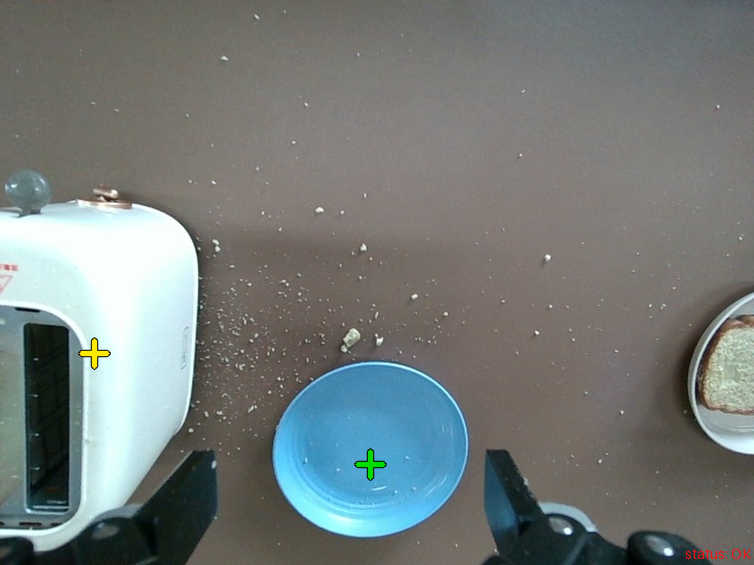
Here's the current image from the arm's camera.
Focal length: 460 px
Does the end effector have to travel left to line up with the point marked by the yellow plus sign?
Yes.
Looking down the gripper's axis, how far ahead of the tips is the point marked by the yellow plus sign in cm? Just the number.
10.7
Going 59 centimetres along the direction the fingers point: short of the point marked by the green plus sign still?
No.
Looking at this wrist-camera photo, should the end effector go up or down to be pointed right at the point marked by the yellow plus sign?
up
